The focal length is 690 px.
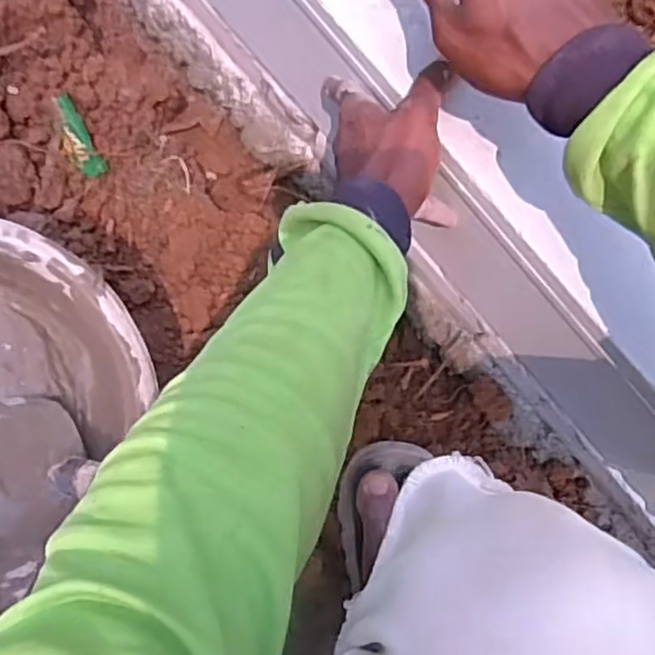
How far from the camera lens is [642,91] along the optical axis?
31.2cm

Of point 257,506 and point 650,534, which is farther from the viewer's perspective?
point 650,534

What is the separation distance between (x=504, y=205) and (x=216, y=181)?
32.5 cm

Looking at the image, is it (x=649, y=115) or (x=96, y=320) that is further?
(x=96, y=320)

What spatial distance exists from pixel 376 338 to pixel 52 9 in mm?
432

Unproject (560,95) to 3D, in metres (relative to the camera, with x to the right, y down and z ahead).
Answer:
(0.116, -0.113, 0.336)

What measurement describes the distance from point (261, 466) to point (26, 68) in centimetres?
48.2

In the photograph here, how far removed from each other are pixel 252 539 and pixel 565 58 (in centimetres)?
26.3

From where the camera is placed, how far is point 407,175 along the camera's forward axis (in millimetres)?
424

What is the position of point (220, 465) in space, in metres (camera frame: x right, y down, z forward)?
(-0.043, 0.056, 0.284)

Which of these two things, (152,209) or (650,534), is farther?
(650,534)

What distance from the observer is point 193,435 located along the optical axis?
0.290m

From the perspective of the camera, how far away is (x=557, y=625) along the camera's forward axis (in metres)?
0.201

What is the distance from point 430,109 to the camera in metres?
0.429

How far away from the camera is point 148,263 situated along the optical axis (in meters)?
0.619

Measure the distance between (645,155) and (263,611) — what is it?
26.0cm

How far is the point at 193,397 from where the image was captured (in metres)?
0.306

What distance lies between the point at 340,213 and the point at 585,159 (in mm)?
134

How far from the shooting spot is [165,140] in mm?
654

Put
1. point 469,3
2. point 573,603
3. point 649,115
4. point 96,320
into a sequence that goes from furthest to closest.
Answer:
point 96,320 → point 469,3 → point 649,115 → point 573,603

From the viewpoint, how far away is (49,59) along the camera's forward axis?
61.6 centimetres

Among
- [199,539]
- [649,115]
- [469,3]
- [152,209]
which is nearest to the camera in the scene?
[199,539]

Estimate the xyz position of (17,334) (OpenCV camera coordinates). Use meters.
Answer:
(-0.231, 0.006, 0.538)
